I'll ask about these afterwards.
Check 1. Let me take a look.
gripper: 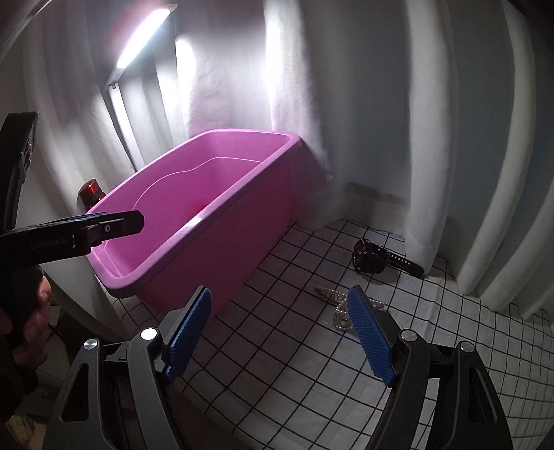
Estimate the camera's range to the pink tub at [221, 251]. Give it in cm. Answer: ~28.1 cm
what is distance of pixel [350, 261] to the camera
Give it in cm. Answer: ~38.7 cm
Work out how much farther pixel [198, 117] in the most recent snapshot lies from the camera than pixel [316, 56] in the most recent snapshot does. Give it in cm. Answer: ~18.9 cm
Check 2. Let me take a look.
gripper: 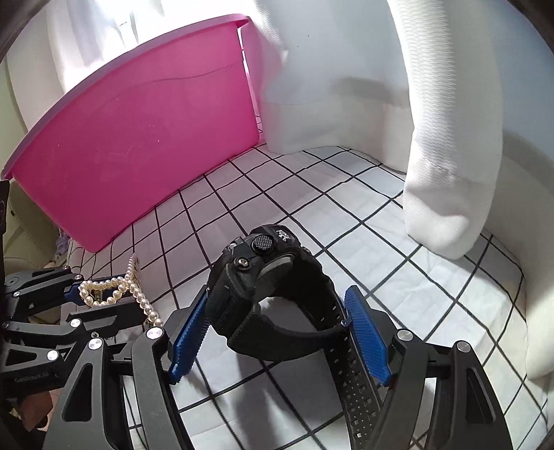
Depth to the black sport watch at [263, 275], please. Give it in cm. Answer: ~9.4 cm
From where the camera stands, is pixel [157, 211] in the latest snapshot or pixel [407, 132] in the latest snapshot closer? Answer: pixel [407, 132] in the latest snapshot
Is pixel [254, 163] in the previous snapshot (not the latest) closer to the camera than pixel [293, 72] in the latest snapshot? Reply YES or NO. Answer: NO
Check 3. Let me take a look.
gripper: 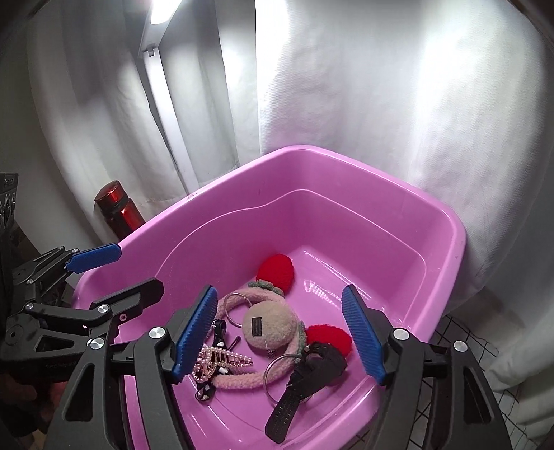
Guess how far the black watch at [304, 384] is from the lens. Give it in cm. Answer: ~18.0 cm
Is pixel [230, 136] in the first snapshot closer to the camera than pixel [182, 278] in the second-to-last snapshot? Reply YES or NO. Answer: NO
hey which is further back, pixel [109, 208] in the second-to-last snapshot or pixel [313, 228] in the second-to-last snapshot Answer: pixel [109, 208] in the second-to-last snapshot
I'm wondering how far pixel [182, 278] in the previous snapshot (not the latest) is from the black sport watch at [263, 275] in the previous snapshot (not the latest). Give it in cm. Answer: ~11.0 cm
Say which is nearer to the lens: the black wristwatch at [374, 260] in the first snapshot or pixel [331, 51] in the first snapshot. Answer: pixel [331, 51] in the first snapshot
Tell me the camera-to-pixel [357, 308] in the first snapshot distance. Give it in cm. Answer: ~10.0 cm
